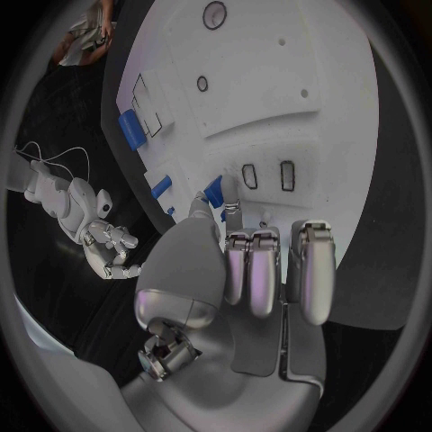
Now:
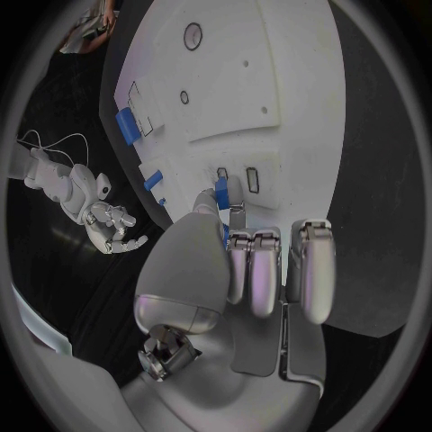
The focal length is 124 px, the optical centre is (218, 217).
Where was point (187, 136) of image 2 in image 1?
[205, 130]
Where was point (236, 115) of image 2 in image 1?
[270, 99]
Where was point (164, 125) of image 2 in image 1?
[174, 123]
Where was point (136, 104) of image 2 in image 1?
[141, 102]
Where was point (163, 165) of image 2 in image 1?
[172, 169]
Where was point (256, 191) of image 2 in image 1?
[291, 188]
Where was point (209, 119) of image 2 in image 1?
[234, 105]
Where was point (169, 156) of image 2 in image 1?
[180, 158]
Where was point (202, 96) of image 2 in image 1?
[227, 79]
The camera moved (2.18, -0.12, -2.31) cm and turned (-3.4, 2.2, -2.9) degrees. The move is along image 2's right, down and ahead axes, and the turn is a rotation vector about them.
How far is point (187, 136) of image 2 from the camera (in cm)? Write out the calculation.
In image 1: (205, 130)
Lens distortion: too large to triangulate
Depth: about 12.9 cm
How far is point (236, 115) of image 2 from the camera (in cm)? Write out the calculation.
In image 1: (270, 99)
Lens distortion: too large to triangulate
Depth: about 8.5 cm
